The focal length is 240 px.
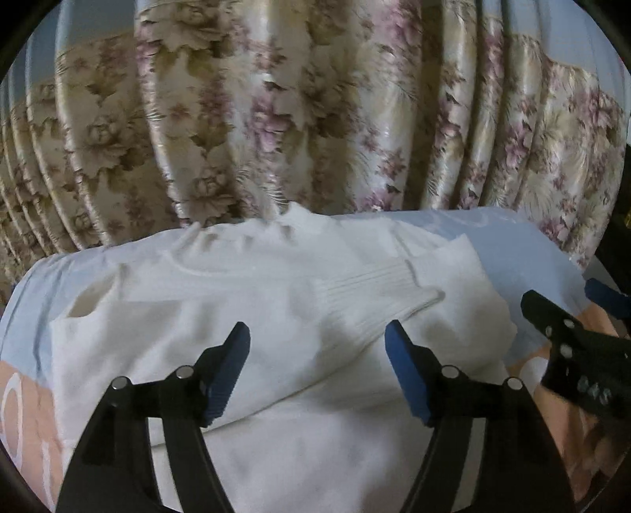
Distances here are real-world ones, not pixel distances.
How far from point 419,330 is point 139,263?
300mm

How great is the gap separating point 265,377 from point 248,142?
16.39 inches

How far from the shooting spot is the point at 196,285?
211 mm

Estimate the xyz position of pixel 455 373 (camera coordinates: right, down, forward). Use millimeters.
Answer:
(51, 42, 71)

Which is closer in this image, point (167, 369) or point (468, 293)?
point (167, 369)

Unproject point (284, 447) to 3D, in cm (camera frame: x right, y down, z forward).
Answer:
(-1.9, 11.4, 11.3)

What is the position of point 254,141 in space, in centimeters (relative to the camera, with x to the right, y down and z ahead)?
(-10.9, -20.7, 38.4)

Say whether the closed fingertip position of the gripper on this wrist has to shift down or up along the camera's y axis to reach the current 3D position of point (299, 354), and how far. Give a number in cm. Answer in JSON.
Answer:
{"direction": "down", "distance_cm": 3.3}

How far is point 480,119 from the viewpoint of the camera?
1.153 feet

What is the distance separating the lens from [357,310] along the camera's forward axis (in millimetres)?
189

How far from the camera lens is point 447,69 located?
11.62 inches

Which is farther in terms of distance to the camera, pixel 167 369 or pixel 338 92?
pixel 338 92

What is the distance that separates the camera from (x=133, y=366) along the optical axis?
14.3 centimetres

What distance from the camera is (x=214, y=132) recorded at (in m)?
0.420

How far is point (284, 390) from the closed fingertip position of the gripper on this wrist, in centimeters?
5.7

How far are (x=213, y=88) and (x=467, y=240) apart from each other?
1.646ft

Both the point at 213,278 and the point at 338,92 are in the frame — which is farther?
the point at 338,92

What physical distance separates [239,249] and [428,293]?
7.57 inches

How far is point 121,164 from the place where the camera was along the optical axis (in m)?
0.381

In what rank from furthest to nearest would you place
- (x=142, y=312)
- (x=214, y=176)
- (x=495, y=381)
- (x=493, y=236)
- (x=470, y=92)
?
(x=214, y=176) > (x=470, y=92) > (x=493, y=236) > (x=142, y=312) > (x=495, y=381)

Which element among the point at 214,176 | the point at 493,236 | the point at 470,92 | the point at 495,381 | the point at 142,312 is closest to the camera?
the point at 495,381

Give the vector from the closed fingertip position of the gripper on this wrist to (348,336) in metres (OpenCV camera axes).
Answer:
(0.025, 0.023, 0.043)

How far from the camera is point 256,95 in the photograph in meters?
0.306

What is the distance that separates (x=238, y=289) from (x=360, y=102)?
389mm

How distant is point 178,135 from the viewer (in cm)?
36.6

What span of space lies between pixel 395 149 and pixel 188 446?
17.85 inches

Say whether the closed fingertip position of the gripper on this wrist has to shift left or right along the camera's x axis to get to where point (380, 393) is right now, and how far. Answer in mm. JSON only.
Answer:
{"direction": "right", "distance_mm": 43}
